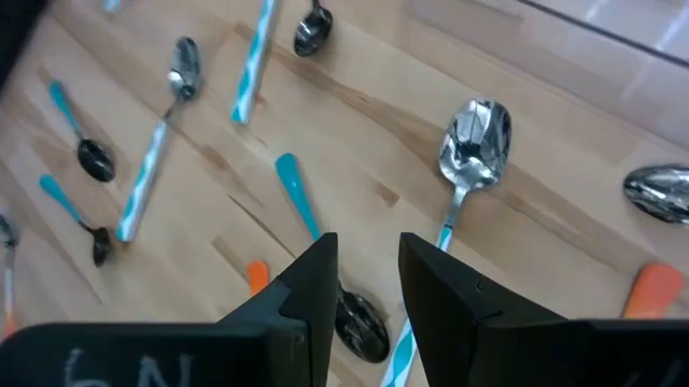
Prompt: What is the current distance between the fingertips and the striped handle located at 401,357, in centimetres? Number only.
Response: 15.0

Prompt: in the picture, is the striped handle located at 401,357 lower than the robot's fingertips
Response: yes

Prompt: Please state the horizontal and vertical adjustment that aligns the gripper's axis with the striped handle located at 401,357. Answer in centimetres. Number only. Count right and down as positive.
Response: [2.7, 12.5]

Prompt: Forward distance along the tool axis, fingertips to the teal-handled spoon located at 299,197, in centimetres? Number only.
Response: 16.0

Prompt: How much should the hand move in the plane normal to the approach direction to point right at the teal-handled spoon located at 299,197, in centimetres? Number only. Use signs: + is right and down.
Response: [-4.4, 4.6]

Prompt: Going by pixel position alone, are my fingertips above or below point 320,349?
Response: above

